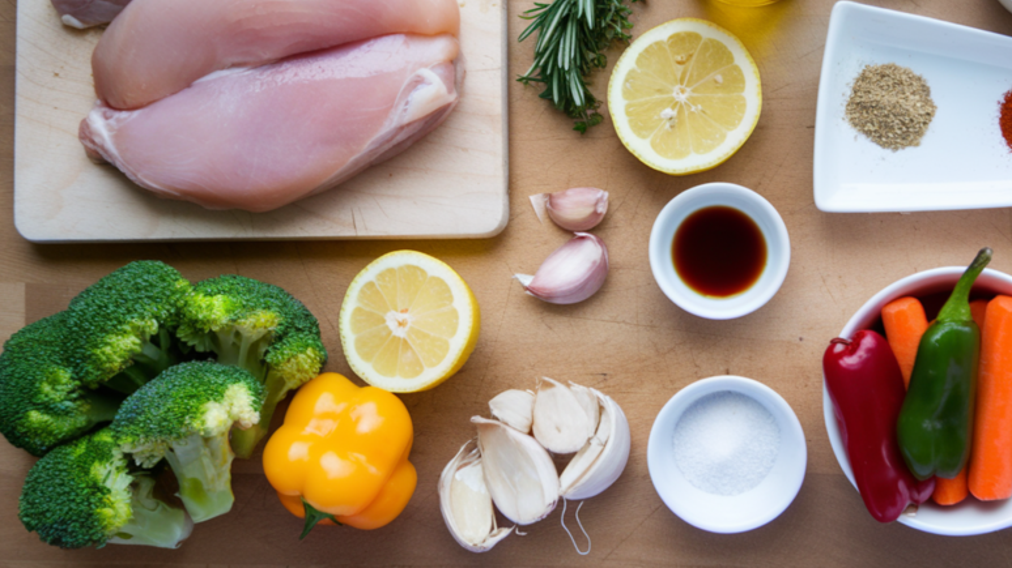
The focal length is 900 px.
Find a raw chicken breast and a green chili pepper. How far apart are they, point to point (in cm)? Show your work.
Raw chicken breast: at (283, 124), depth ≈ 43.4 cm
Green chili pepper: at (942, 387), depth ≈ 39.0 cm
Difference across the image ≈ 32.5 cm
Depth difference = 43.4 - 39.0 = 4.4 cm
Straight-line distance = √(difference across the image² + depth difference²) = √(32.5² + 4.4²) = 32.8 cm
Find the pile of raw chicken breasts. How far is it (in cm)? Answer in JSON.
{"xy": [255, 30], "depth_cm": 43.4}
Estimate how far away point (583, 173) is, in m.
0.468
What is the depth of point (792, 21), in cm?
46.8
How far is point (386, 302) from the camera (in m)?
0.437
